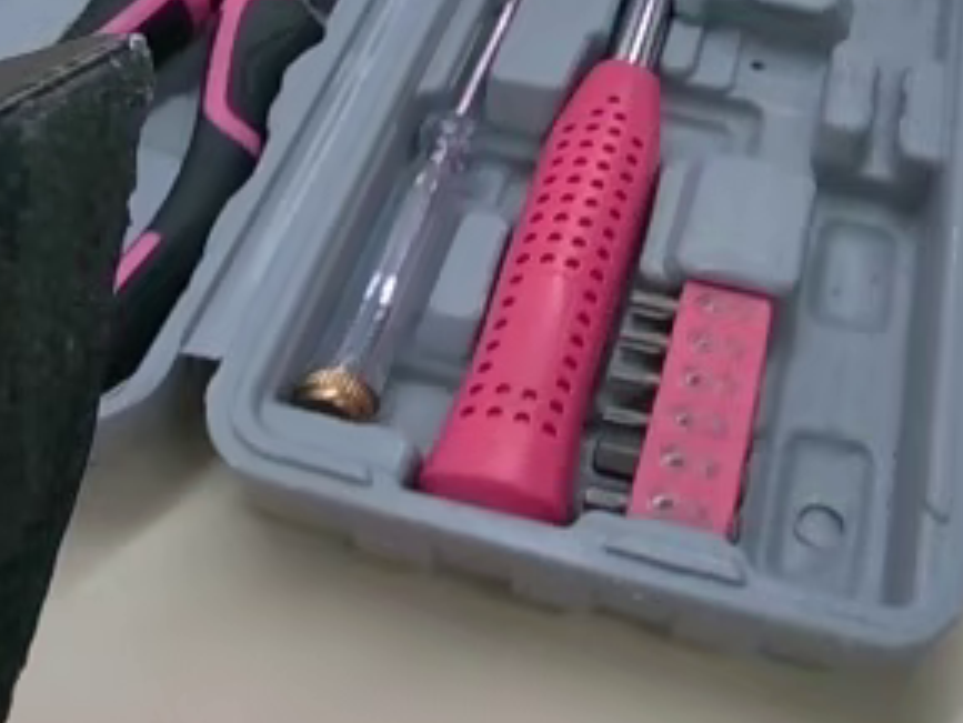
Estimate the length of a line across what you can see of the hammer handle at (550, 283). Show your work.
Physical span: about 2.1 cm
Edges: (502, 271), (622, 302)
Span in the image = sqrt((622 - 502)^2 + (302 - 271)^2) = 124 px
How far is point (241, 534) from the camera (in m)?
0.211
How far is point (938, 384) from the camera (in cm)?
21.1
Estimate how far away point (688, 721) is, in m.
0.188
